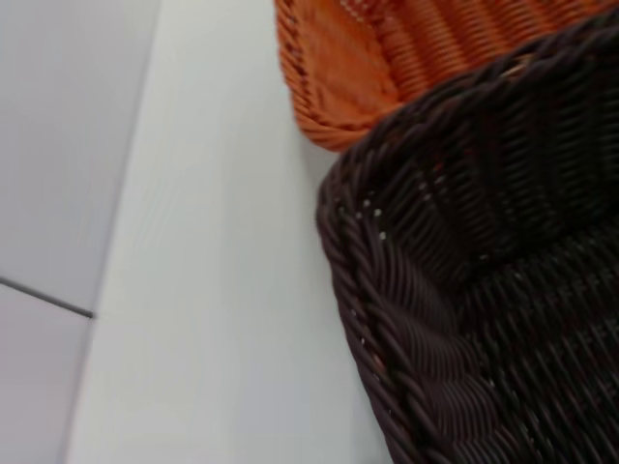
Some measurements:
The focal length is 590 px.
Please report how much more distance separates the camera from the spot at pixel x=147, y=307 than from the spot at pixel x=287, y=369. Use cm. 6.1 cm
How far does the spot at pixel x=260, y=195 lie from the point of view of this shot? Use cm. 43.7 cm
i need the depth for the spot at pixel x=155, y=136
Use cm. 51.4 cm
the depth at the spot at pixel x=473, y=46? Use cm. 44.9 cm
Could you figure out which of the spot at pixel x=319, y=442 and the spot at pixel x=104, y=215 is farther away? The spot at pixel x=104, y=215
